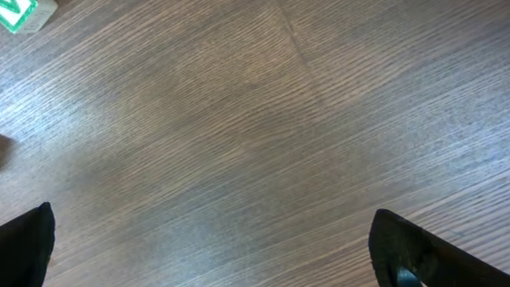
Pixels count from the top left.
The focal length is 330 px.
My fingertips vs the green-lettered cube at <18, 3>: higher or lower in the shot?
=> lower
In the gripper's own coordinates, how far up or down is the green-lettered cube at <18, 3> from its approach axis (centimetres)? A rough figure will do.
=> up: 4 cm
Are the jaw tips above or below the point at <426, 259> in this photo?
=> above
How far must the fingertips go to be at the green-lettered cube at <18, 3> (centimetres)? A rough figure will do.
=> 21 cm
